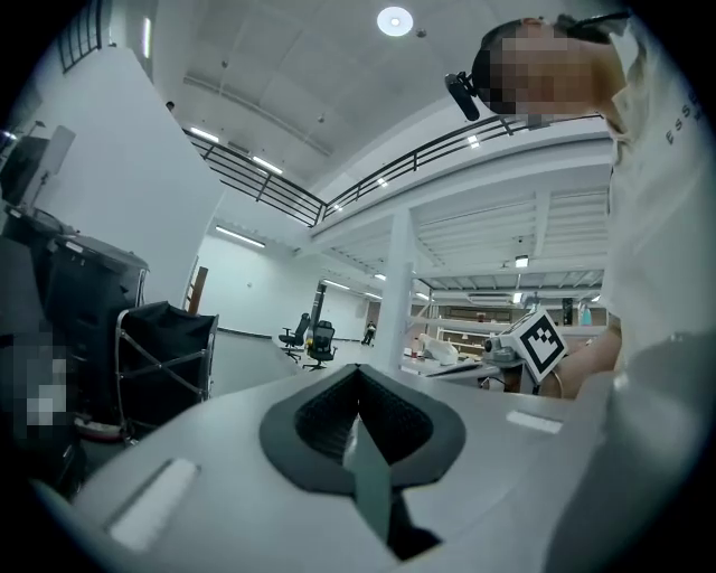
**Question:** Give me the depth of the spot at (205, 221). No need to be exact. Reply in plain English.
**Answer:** It's 1.2 m away.

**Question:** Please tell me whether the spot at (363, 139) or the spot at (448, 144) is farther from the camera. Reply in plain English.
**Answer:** The spot at (363, 139), I'd say.

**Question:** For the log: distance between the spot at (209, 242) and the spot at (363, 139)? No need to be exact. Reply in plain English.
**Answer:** Roughly 4.5 m in a straight line.

